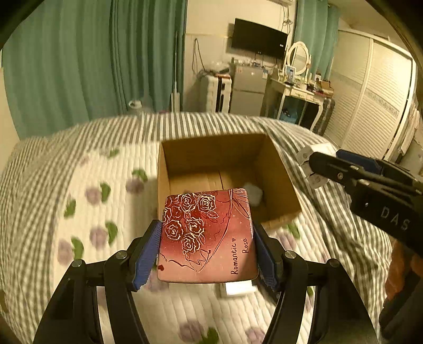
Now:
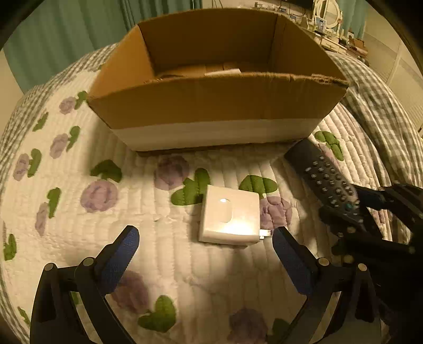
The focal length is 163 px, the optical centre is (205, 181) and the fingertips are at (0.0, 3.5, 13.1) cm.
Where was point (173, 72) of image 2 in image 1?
[183, 179]
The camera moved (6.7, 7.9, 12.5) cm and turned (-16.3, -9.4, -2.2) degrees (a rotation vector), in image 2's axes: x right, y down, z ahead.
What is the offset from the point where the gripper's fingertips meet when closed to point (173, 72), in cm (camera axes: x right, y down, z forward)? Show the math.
In image 1: (183, 179)
Lens distortion: too large to triangulate
Estimated depth ~ 23.3 cm
Right of the camera ~ -5.4 cm
Down from the camera ~ -18.9 cm
Offset = (right, down, depth) - fingertips = (-5.4, -18.9, 23.3) - (0.0, 3.5, 13.1) = (-5.4, -22.4, 10.2) cm
Between the fingers? no
